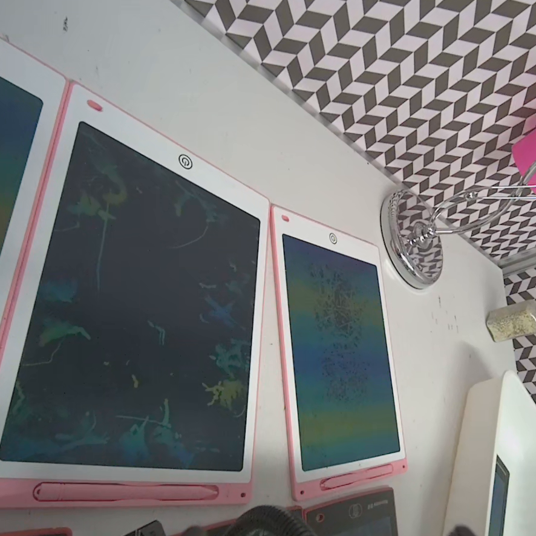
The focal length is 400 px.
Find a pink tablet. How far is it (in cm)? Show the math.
Pixel: (120, 400)
Edges: (103, 506), (189, 154)
Size in pixels = √((189 − 103)² + (506 − 154)²) = 362 px
Physical size ≈ 28.9 cm
Depth = focal length × physical size ÷ size in pixels = 400 × 28.9 ÷ 362 = 31.9 cm
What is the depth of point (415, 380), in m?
0.579
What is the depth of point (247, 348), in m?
0.384
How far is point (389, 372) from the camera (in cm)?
54.0
